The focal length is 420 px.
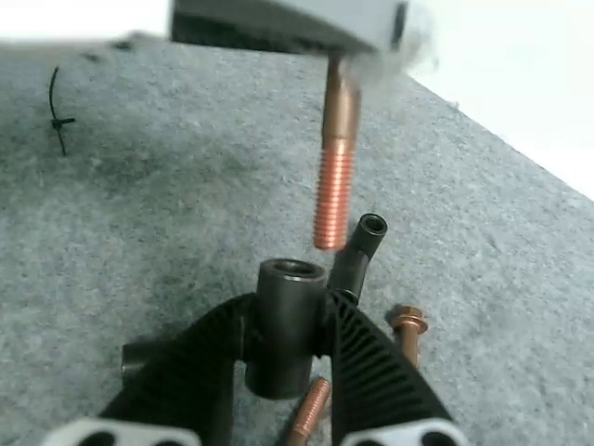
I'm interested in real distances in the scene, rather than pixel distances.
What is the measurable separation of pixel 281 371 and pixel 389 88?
400 millimetres

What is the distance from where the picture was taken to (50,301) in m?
0.195

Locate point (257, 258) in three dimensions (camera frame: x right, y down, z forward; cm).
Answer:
(-3.0, 2.1, 24.5)

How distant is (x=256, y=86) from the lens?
379 millimetres

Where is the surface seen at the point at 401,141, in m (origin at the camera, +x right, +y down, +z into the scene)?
(0.085, -0.075, 0.384)

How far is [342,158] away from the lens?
0.391ft

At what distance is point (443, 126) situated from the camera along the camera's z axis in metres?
0.426

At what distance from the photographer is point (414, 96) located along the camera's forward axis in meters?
0.456

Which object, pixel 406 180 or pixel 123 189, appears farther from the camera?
pixel 406 180

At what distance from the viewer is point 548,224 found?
1.170ft

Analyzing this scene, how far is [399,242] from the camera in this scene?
0.951ft

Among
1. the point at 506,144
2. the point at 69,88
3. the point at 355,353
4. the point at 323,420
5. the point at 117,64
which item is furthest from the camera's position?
the point at 506,144

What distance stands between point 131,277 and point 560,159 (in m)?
0.401

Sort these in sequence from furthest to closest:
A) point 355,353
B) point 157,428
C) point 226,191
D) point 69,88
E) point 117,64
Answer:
point 117,64, point 69,88, point 226,191, point 355,353, point 157,428

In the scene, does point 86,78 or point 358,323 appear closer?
point 358,323

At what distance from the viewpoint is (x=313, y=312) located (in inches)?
4.39

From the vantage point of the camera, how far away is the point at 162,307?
20.9 cm

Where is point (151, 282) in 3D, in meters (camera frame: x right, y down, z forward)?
(-0.080, 0.030, 0.216)

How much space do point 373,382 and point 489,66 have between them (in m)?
0.430

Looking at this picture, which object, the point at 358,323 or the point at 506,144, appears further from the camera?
the point at 506,144

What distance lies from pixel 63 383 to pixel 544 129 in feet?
1.446

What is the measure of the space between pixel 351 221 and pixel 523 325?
0.422 ft

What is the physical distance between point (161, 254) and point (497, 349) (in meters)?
0.201
